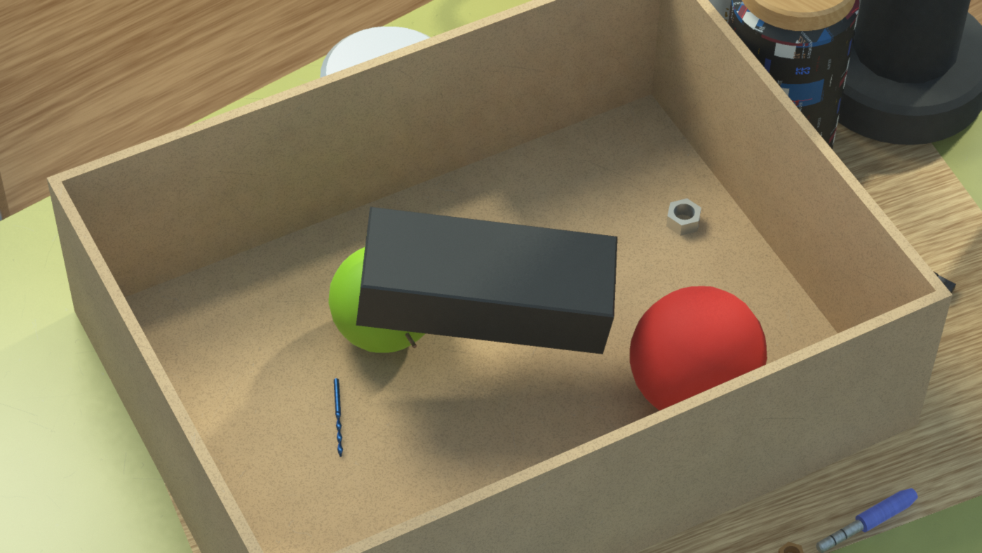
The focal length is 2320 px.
How far would I have to move to get from the plug at (870,518) to the block at (487,281) in a straight line?

0.25 meters.

Is pixel (626,58) in excess of 0.6 meters from the lens? (yes/no)

Yes.

Please determine how far apart pixel (3,510) and the nut at (683,209) are.

0.45 meters.

What distance is the plug at (870,518) from the camera at?

1.28 meters.

